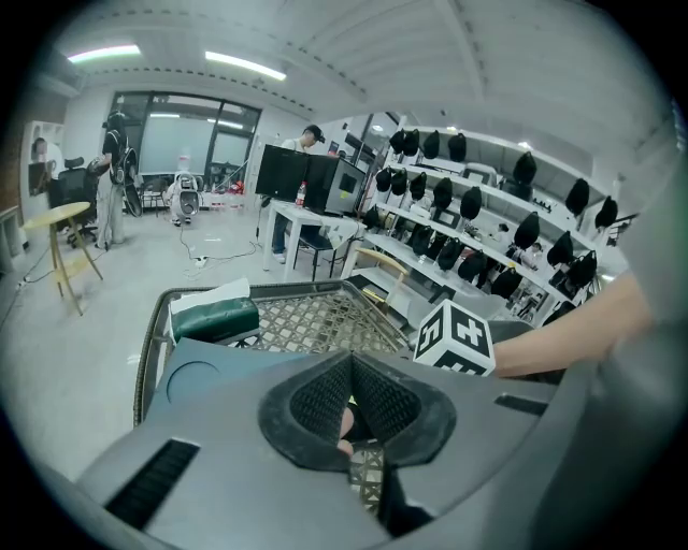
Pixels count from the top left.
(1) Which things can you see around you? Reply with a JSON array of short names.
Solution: ["basket", "dark green packet", "cube with black and white markers", "round-topped yellow table", "monitors", "white desk", "chairs", "shelves", "black hanging bags", "people", "ceiling lights"]
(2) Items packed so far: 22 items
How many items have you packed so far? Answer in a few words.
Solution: 22 items
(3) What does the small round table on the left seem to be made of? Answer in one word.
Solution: Wood
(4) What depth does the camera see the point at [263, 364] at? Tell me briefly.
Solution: Estimated at 204 millimeters.
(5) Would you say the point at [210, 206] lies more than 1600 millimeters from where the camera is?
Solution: yes
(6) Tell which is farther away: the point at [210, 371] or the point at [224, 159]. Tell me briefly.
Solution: Farther: the point at [224, 159]
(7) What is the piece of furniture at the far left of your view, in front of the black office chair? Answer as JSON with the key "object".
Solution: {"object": "small round yellow table"}
